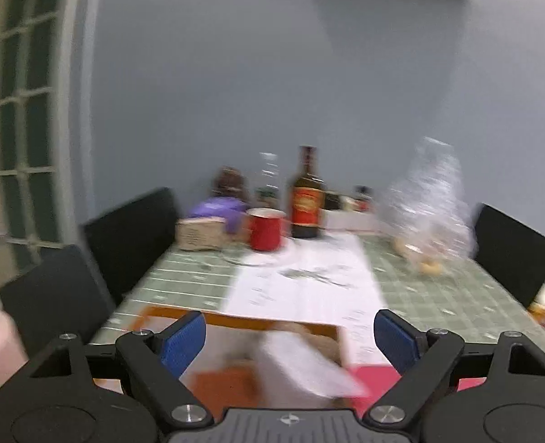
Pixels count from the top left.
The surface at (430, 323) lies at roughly 51.4cm from the camera.
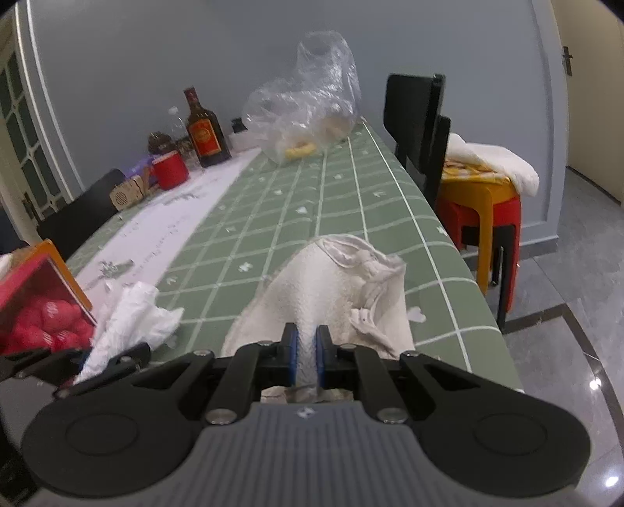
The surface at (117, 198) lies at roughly 72.7cm from the camera.
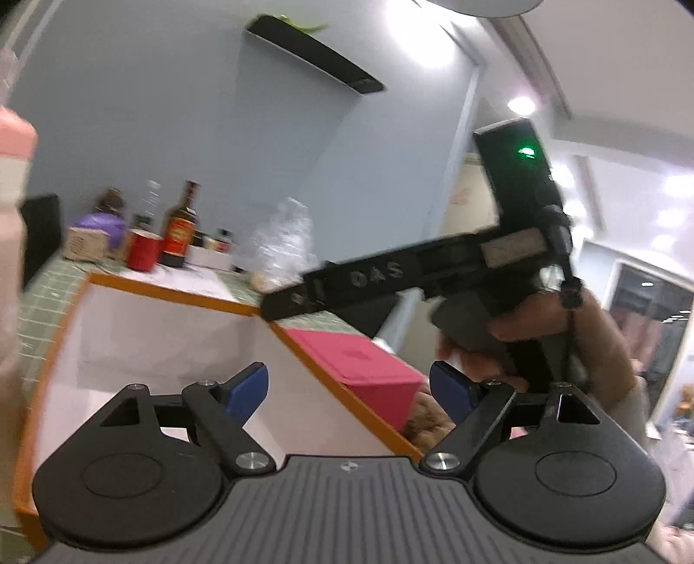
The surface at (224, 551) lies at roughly 3.6cm from the camera.
